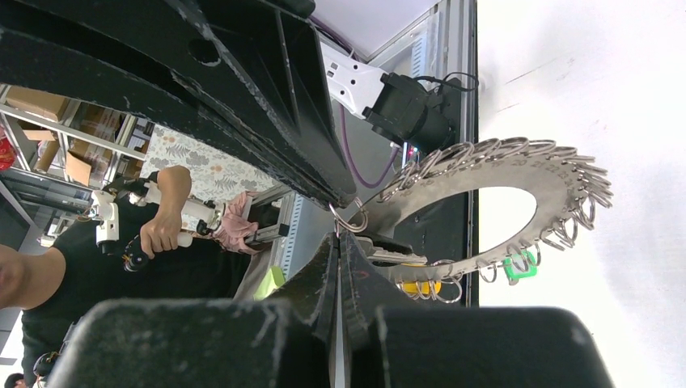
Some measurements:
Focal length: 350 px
closer to camera (the point at (586, 252) vs the person at (97, 267)): The point at (586, 252)
the point at (467, 217) distance from viewpoint: 46 cm
farther from lens, the point at (520, 121) or the point at (190, 18): The point at (520, 121)
the point at (130, 20) camera range: 9 cm
nearer to lens (the point at (230, 23) / the point at (32, 348)): The point at (230, 23)
